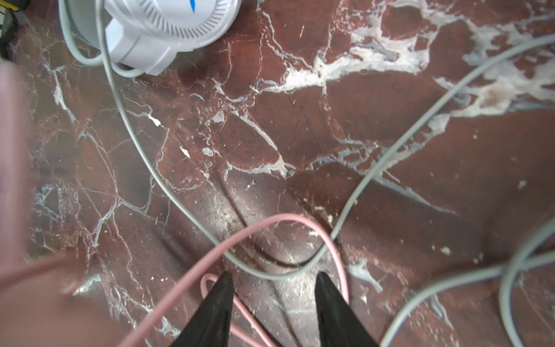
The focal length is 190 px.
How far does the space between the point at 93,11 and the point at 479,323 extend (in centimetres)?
39.5

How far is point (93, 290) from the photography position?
0.842 feet

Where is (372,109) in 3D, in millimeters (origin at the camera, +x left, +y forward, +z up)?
(-68, 133, 38)

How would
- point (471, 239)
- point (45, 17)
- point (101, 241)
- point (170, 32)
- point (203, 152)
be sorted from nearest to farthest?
1. point (471, 239)
2. point (170, 32)
3. point (203, 152)
4. point (101, 241)
5. point (45, 17)

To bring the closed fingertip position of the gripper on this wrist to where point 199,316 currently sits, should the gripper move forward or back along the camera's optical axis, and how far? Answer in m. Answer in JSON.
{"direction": "back", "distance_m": 0.027}

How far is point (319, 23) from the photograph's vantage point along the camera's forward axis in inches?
5.70

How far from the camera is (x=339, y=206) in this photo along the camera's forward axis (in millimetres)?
142

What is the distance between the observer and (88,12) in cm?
19.5

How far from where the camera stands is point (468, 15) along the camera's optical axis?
0.114m

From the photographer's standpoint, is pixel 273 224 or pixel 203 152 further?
pixel 203 152

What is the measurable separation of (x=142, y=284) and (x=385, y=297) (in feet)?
0.798

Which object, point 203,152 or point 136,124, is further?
point 136,124

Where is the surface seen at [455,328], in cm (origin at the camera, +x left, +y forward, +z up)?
(-11.2, 11.9, -9.0)

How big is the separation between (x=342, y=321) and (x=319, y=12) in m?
0.175

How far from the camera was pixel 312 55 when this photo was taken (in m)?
0.147

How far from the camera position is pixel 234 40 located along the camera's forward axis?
0.171 m

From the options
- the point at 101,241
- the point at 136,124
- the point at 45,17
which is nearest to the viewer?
the point at 136,124

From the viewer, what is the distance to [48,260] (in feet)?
0.977

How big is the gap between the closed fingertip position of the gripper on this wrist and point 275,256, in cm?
6.9

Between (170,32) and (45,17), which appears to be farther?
(45,17)

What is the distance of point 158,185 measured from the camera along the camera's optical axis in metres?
0.209

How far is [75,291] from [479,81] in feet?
1.548

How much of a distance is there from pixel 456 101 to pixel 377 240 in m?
0.093

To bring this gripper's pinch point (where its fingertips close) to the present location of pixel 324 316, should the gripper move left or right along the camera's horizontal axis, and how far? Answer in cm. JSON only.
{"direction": "right", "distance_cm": 2.2}

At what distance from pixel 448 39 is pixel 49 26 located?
0.480 meters

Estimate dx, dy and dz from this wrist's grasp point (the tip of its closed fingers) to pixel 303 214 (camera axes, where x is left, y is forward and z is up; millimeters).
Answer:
(-25, 58, 18)

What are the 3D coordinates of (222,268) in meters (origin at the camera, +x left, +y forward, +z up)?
(0.046, 0.181, -0.085)
